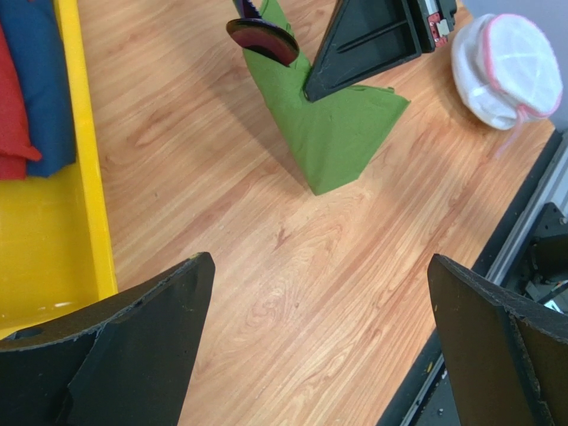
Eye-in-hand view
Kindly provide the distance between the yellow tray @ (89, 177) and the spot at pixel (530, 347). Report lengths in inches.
~11.2 inches
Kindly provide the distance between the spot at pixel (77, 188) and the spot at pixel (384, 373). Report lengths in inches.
~13.4 inches
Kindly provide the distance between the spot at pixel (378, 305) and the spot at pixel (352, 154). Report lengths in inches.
~7.1 inches
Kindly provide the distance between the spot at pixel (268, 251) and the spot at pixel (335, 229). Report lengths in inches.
~3.2 inches
